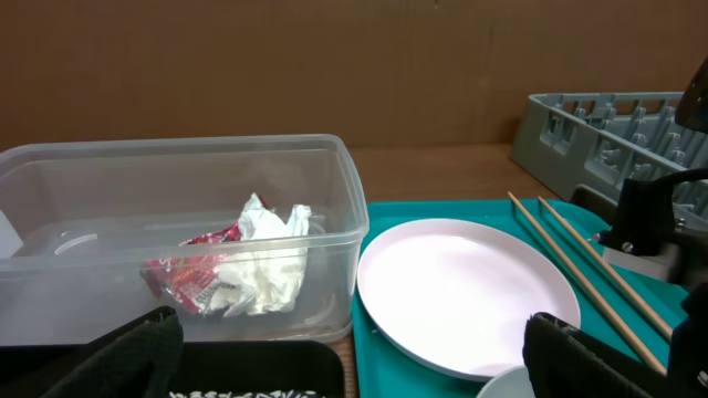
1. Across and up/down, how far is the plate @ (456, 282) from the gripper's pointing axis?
right 9.4 centimeters; down 14.3 centimeters
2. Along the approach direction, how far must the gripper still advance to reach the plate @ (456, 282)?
19.5 centimeters
